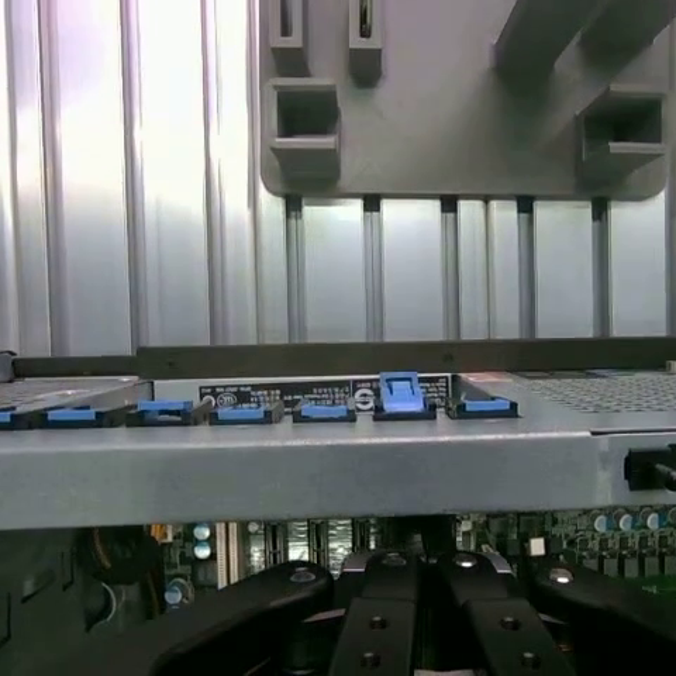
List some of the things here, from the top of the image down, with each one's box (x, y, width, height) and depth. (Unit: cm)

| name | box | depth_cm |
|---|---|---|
| blue latch | [379, 372, 46, 41] | 15.1 |
| blue latch | [463, 399, 48, 14] | 13.9 |
| blue latch | [137, 400, 56, 13] | 13.9 |
| blue latch | [300, 404, 49, 16] | 13.7 |
| blue latch | [215, 406, 51, 15] | 13.5 |
| blue latch | [46, 408, 51, 15] | 13.3 |

